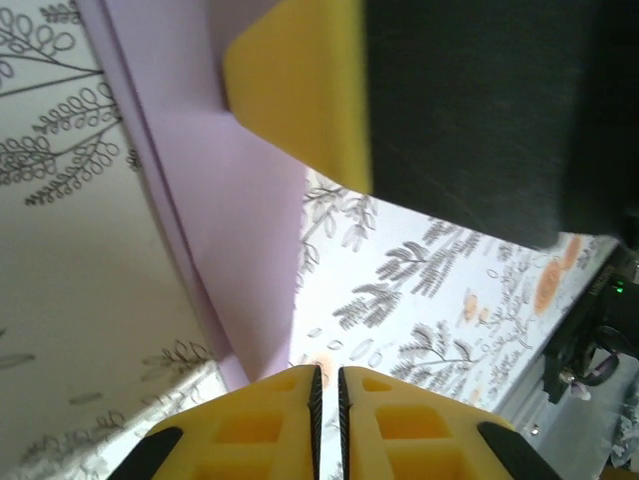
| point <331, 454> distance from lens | 0.147 meters |
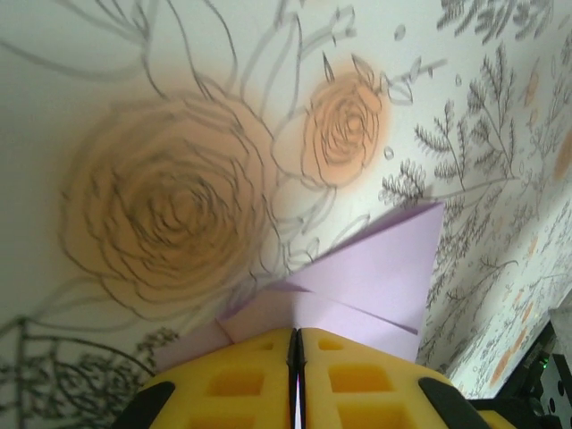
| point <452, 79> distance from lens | 0.107 meters |
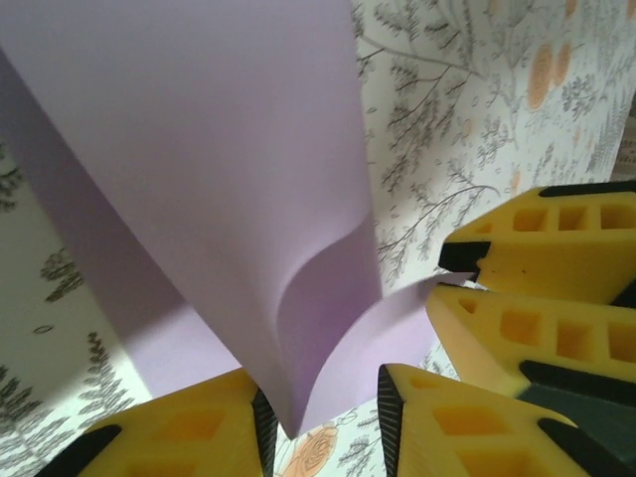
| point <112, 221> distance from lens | 0.087 meters |
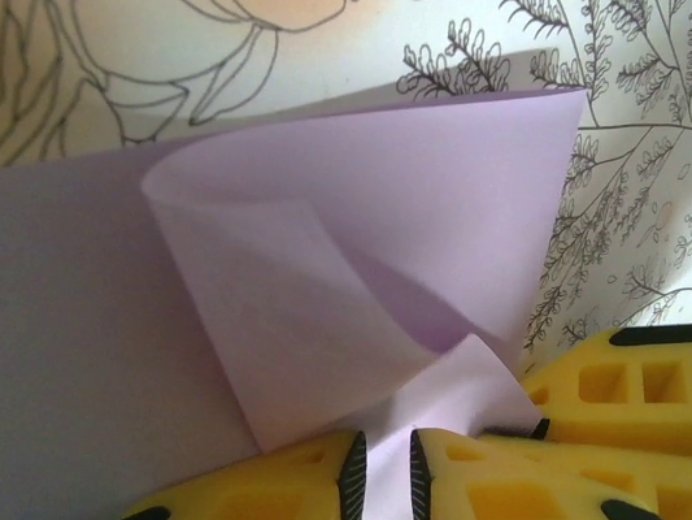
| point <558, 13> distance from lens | 0.085 meters |
